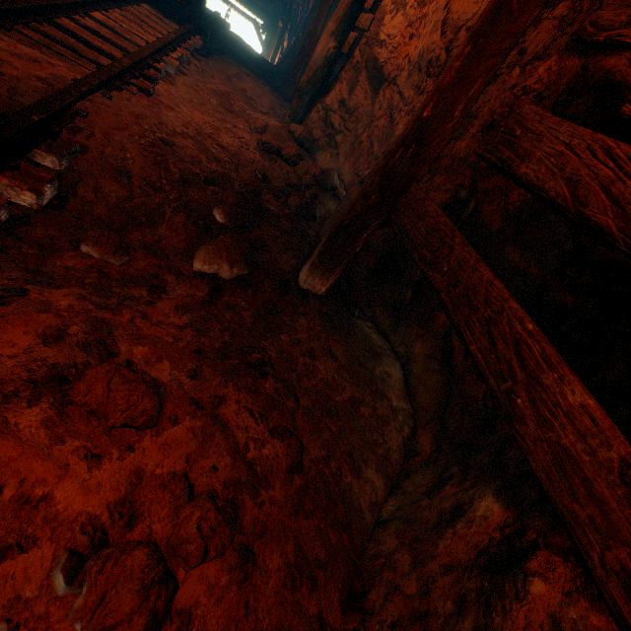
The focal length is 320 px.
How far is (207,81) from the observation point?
16.2ft

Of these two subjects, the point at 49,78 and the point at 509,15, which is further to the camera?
the point at 49,78

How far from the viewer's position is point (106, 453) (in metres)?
1.01

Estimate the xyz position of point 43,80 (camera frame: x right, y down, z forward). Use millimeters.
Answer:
(-1740, -1507, 2021)

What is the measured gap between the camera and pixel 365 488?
1556 mm

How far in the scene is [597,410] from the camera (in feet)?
2.74

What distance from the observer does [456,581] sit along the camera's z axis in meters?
1.00

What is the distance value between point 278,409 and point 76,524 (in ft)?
2.68

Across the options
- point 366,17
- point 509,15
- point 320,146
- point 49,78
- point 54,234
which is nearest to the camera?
point 509,15

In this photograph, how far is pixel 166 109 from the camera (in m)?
2.89

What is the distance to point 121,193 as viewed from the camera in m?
1.98

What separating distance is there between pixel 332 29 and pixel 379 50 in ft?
2.38

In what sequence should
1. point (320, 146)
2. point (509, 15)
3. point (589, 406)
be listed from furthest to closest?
1. point (320, 146)
2. point (509, 15)
3. point (589, 406)

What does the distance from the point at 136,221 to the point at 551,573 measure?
2.47 m

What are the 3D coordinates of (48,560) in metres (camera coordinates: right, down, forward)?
(-0.68, 0.63, 0.81)

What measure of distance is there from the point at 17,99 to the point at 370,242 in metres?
2.42

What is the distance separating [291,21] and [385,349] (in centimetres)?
1543

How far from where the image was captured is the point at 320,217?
143 inches

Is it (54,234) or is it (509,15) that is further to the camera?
(54,234)

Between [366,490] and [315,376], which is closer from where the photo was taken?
[366,490]

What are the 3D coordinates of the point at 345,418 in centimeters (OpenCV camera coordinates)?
(17, 58, 178)

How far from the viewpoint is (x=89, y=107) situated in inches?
82.5

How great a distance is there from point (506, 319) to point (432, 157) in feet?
3.71
